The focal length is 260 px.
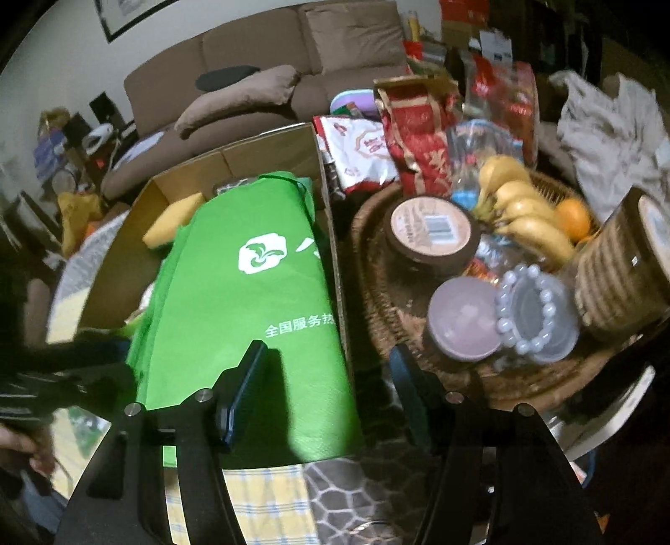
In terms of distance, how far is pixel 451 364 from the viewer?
0.663 ft

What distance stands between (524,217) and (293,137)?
12.01 inches

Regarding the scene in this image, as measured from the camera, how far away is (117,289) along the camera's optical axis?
0.779 feet

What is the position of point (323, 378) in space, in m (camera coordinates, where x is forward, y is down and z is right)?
(0.114, 0.047, -0.003)

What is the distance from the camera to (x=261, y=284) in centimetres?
15.9

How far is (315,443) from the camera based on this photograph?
96 millimetres

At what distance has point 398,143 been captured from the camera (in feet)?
0.876

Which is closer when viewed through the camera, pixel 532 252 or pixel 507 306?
pixel 507 306

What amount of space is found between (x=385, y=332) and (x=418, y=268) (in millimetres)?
63

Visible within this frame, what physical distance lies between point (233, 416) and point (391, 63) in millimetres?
1596

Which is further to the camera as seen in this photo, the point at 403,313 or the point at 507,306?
the point at 403,313

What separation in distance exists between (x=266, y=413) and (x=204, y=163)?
1.130 feet

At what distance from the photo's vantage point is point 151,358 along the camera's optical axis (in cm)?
13.4

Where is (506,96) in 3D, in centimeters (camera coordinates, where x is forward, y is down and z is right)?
(26.4, -29.6, 28.9)

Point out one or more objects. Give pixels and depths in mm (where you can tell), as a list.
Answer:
- loose cushion (238, 98): 774 mm
- cluttered desk (268, 499)
- wicker basket (372, 302): 244 mm
- brown sofa (260, 79): 792 mm

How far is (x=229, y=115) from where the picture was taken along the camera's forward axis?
840mm

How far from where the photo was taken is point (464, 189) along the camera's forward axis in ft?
0.932

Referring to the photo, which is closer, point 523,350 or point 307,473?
point 523,350
